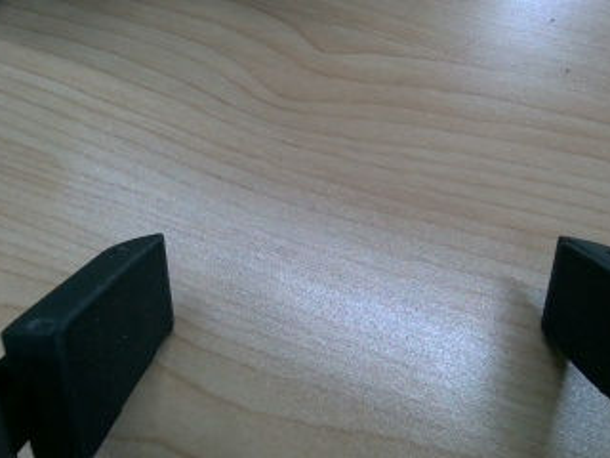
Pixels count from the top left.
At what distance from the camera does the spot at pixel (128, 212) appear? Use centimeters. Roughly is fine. 15 cm
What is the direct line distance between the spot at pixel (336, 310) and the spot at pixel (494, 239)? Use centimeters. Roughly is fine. 6 cm
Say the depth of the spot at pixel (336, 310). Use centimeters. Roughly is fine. 13 cm
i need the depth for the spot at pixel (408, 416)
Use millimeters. 114 mm
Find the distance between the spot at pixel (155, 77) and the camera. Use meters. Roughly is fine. 0.18 m
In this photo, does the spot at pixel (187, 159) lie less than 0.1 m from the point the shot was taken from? no
